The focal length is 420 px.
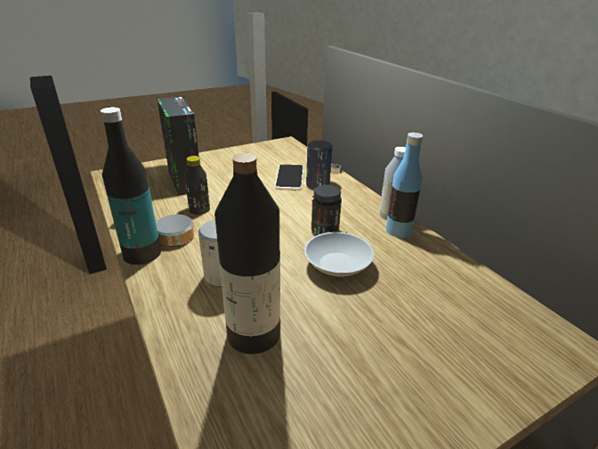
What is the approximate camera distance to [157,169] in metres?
1.220

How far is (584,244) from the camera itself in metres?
0.802

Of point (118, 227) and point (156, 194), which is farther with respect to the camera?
point (156, 194)

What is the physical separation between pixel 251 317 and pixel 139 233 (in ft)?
1.078

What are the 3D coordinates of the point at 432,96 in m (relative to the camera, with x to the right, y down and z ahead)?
(0.336, -0.321, 1.043)

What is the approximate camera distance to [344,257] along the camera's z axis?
864 mm

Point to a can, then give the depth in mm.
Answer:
[174,230], 884 mm

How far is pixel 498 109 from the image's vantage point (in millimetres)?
892

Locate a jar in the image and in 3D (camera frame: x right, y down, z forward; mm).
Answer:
(326, 209), at (57, -31, 889)

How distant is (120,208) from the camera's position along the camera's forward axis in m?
0.769

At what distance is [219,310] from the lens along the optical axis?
732 mm

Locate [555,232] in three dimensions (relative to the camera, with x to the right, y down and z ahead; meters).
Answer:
(0.526, 0.017, 0.847)

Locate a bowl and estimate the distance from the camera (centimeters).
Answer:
(339,253), 87.7 centimeters

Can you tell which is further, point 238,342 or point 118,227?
point 118,227

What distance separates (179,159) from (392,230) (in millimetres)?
549

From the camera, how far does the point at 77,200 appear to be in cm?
191.2

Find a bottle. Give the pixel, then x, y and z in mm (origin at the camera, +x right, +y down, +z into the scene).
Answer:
(249, 259), at (-66, 47, 555)

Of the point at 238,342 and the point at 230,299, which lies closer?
the point at 230,299

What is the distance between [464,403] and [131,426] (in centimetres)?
125.3

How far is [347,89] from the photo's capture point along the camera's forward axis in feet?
4.422

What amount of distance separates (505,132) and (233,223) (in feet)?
2.195
